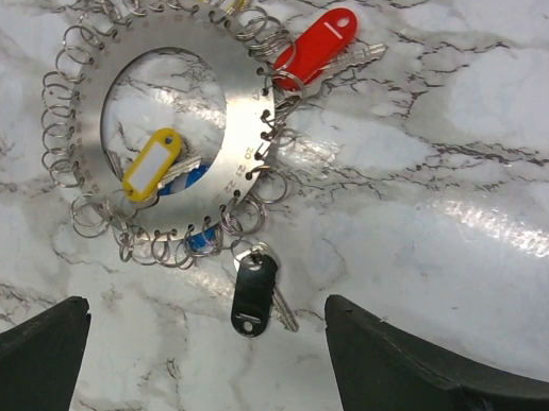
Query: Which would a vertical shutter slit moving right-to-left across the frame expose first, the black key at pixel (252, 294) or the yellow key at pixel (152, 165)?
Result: the black key
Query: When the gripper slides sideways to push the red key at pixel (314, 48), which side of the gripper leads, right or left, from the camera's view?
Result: right
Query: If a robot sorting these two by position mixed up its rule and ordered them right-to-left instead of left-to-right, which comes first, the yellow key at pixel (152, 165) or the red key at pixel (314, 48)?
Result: the red key
